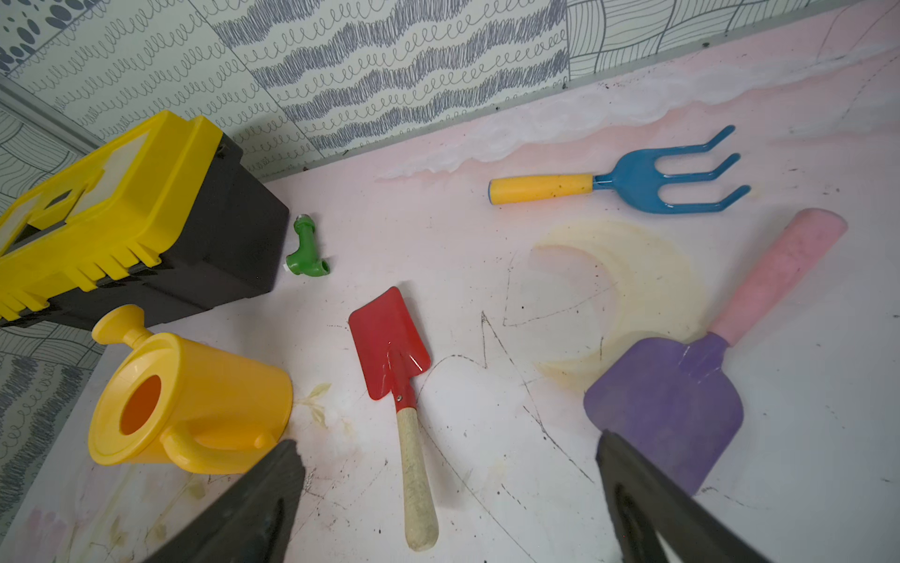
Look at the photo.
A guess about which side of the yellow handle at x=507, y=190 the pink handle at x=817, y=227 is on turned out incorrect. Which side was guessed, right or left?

left

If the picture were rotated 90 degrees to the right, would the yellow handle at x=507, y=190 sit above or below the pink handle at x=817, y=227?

above

